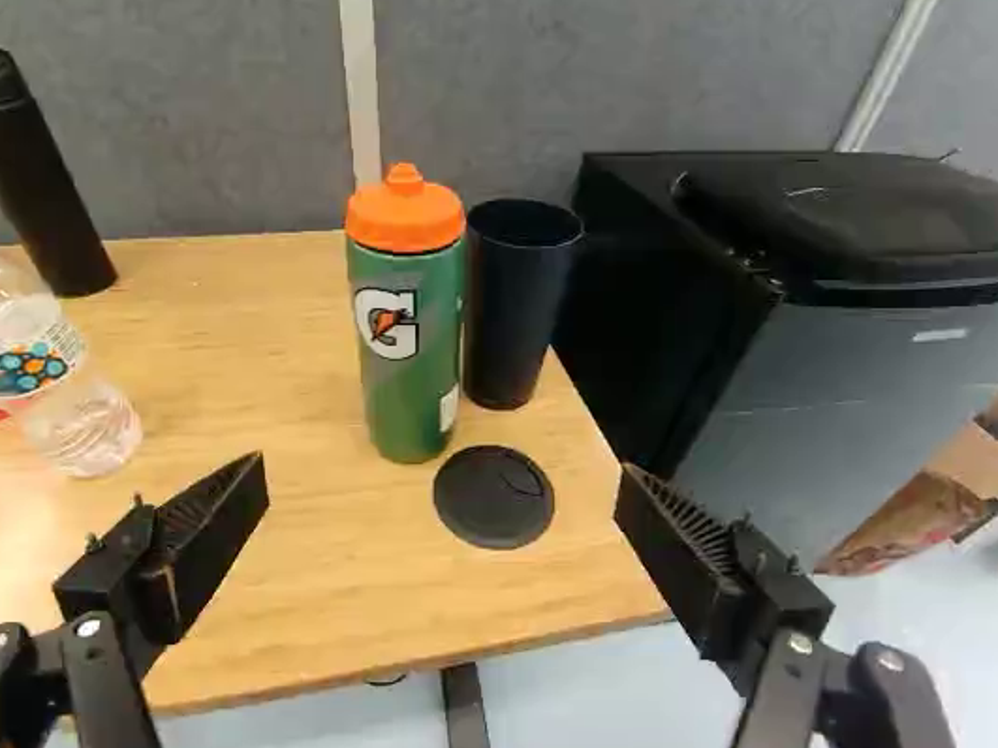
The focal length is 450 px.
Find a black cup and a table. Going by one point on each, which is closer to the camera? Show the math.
Black cup: pixel (515, 303), depth ~ 32.3 cm
Table: pixel (294, 598), depth ~ 27.8 cm
Compare the depths: 27.8 < 32.3
Closer: table
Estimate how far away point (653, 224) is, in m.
0.545
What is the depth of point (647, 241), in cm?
55.9
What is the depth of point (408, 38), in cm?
57.5
